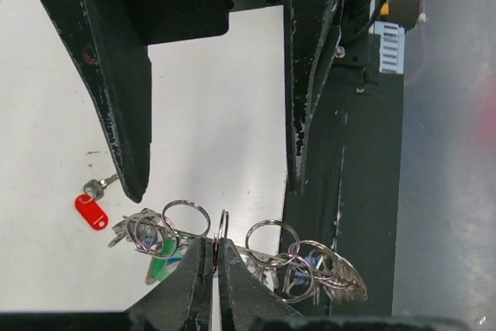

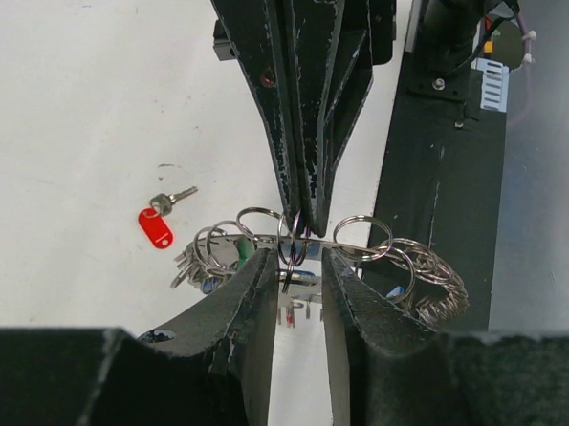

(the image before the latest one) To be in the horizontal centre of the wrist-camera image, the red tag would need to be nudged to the right.
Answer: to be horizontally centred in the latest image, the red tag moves right.
